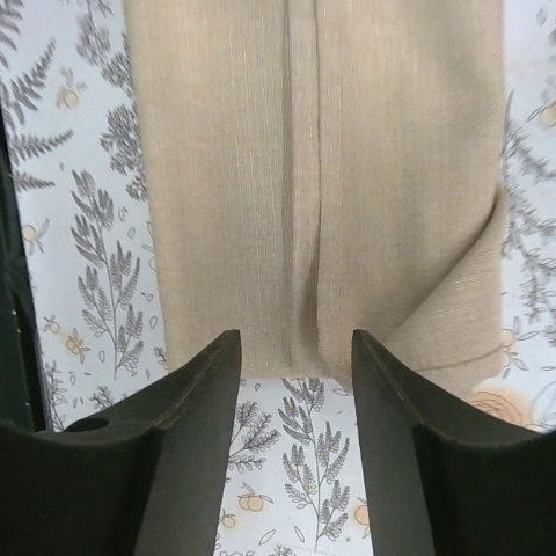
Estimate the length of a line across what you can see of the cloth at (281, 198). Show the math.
Real size ≈ 15.7 cm
Edges: (151, 198), (500, 198)
Size in pixels = 500 - 151 = 349 px
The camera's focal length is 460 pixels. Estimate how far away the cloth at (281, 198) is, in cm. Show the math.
Depth = focal length · real size / size in pixels = 460 · 15.7 / 349 = 20.7 cm
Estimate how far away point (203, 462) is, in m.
0.094
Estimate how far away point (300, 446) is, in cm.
24.1
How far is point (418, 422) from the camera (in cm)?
7.5
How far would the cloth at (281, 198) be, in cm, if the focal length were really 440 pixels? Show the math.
Depth = focal length · real size / size in pixels = 440 · 15.7 / 349 = 19.8 cm
